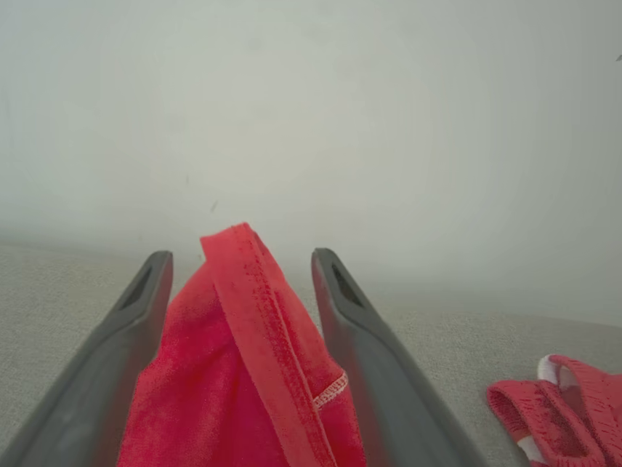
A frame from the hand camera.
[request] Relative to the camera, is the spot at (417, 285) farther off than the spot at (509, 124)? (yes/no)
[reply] yes
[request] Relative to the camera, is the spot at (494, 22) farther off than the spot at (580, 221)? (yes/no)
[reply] no
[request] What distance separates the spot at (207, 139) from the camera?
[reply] roughly 0.410 meters
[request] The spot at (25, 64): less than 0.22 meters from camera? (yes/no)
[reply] no
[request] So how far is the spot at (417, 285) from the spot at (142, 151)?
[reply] roughly 0.396 meters
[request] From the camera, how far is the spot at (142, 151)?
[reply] roughly 0.421 meters
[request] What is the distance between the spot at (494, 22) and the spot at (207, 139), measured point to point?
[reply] roughly 0.300 meters
